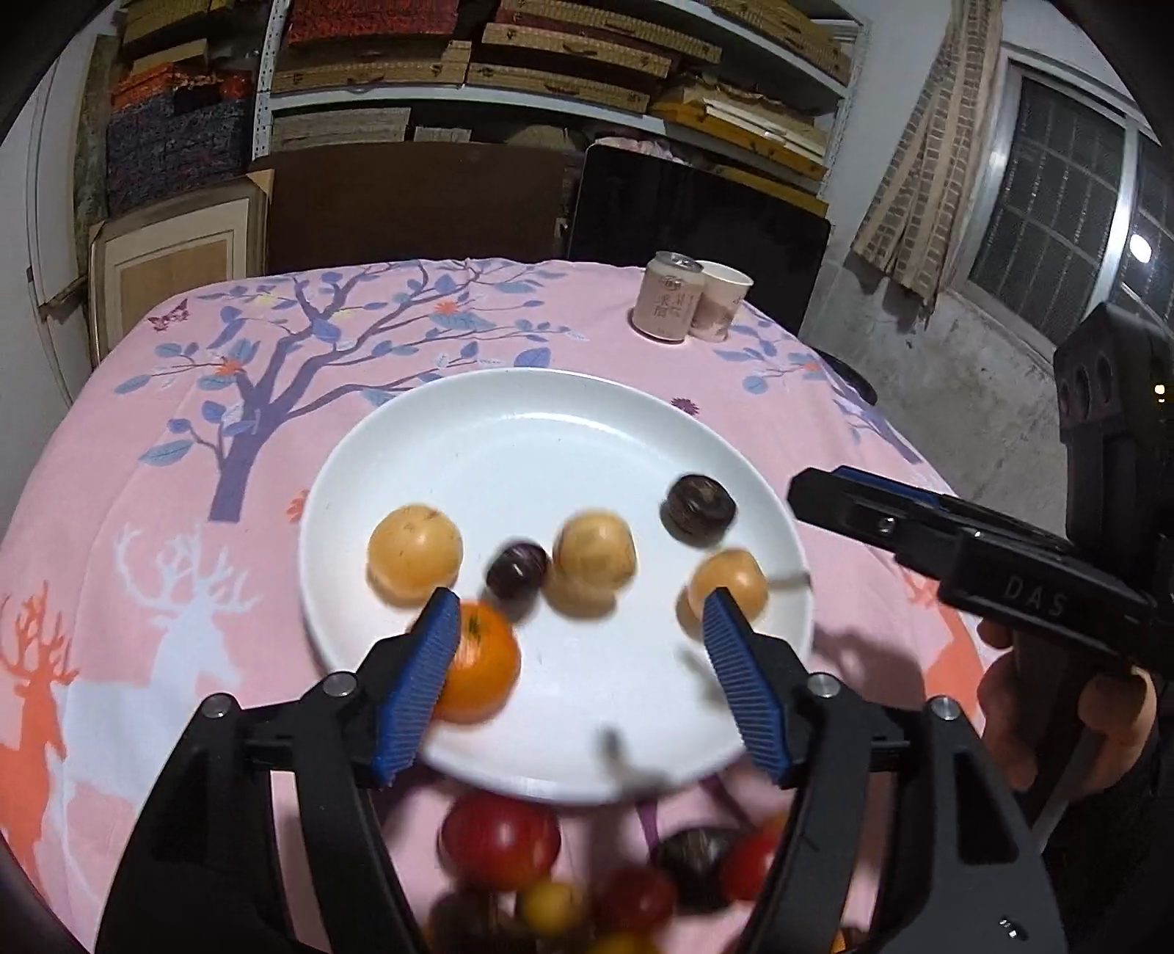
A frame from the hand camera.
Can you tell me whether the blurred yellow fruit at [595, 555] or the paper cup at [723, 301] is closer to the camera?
the blurred yellow fruit
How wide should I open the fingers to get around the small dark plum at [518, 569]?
2.8 cm
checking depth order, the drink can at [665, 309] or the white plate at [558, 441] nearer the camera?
the white plate
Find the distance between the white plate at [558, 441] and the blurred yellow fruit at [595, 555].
12.2 cm
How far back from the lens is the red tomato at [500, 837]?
10.6 cm
